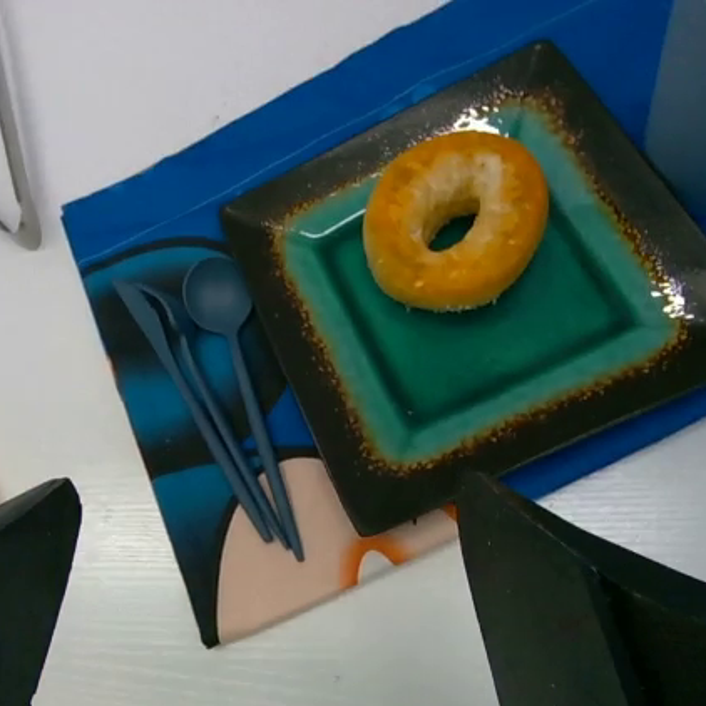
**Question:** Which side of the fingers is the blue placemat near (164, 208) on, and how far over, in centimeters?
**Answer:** left by 7.0 cm

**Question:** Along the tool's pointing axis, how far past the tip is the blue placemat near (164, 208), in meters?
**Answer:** about 0.274 m

